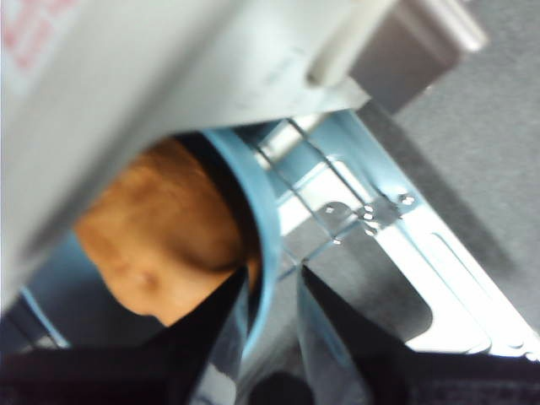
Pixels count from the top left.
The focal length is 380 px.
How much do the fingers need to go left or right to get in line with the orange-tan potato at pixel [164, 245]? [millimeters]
Just about 40 millimeters to the left.
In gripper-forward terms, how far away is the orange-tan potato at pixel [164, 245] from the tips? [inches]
0.3 inches in the pointing direction.
